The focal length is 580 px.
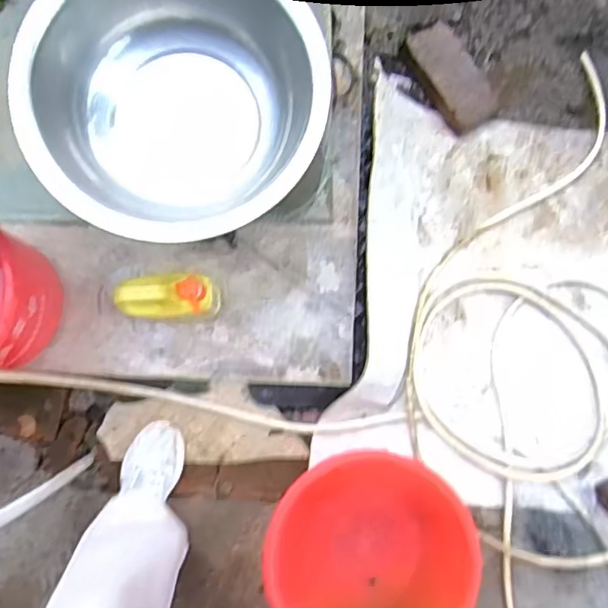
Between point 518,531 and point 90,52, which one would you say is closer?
point 90,52

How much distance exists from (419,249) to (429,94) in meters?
0.347

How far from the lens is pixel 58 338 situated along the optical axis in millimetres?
1097

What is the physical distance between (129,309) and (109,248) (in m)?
0.242

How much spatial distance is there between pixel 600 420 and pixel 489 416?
21.0cm

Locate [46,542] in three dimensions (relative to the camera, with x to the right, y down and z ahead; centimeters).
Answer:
(-48.7, 45.0, 109.2)

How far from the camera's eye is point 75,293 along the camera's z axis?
1.110m

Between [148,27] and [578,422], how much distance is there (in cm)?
99.2

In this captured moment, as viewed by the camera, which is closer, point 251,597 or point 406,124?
point 251,597

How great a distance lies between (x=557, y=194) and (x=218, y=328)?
77.9 cm

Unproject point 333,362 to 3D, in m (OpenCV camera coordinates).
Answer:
(0.056, 0.111, 1.098)

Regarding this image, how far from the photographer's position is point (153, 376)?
1.095 meters

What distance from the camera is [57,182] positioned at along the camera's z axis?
0.591 metres

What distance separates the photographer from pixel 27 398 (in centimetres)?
113.0

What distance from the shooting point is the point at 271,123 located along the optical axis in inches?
27.08

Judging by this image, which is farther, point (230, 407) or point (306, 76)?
point (230, 407)

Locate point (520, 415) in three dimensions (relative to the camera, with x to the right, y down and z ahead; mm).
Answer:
(417, 214, 1112)

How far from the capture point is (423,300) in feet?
3.923

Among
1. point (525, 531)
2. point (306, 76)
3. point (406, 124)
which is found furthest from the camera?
point (406, 124)

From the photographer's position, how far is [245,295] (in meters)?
1.110

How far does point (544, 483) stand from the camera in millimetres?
1072

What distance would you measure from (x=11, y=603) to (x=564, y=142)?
145.4 centimetres

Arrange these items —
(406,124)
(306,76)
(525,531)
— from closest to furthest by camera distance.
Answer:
(306,76) → (525,531) → (406,124)
